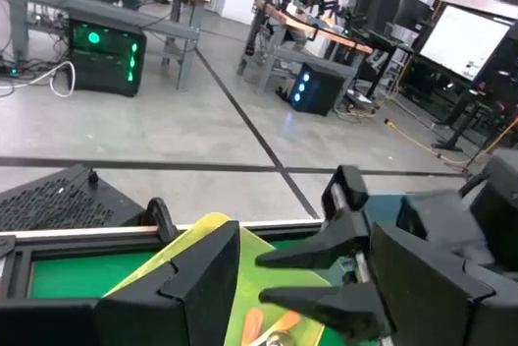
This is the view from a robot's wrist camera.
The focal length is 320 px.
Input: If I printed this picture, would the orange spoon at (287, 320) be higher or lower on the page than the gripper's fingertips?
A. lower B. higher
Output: A
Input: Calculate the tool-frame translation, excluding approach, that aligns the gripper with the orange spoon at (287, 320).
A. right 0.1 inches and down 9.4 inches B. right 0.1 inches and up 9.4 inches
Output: A
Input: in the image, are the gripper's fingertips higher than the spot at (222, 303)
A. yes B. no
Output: A
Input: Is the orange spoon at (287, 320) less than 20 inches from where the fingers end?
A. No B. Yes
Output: B
